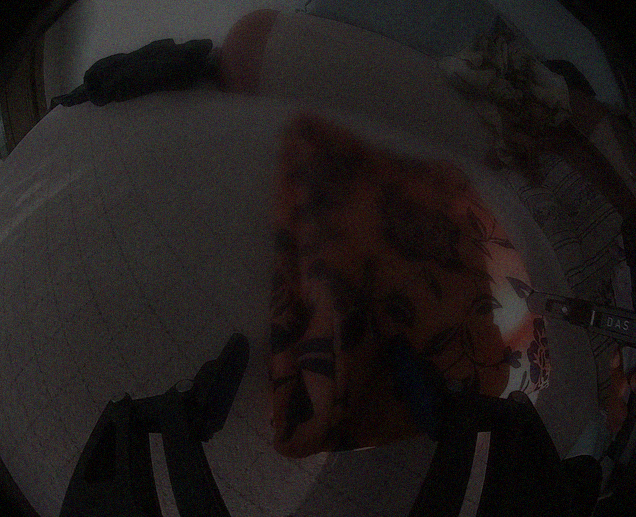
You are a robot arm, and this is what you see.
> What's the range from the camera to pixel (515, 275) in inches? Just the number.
6.4
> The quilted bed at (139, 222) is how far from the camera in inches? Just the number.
5.9
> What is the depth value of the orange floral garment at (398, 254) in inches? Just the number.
5.2
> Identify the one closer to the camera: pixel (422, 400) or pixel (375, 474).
pixel (422, 400)
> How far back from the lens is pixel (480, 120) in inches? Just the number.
17.2
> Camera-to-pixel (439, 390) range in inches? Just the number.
2.7
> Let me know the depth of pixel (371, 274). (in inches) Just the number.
4.5
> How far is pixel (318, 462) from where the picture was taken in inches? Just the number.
3.9
